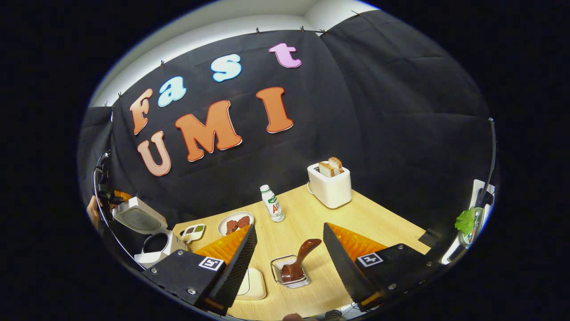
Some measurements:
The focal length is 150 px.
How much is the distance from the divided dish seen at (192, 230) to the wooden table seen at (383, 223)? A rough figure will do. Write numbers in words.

Ninety-three centimetres.

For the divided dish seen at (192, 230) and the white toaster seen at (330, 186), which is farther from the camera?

The divided dish.

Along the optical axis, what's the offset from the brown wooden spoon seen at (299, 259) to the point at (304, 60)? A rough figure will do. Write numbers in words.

Fifty-one centimetres.

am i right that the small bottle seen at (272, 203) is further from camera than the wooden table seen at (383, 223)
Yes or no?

Yes.

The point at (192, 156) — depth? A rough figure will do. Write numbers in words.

Seventy-two centimetres.

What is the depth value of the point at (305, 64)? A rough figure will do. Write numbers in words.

Seventy-five centimetres.

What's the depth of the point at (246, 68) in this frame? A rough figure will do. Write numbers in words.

Sixty-seven centimetres.

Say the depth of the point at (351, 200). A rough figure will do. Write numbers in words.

Fifty-six centimetres.

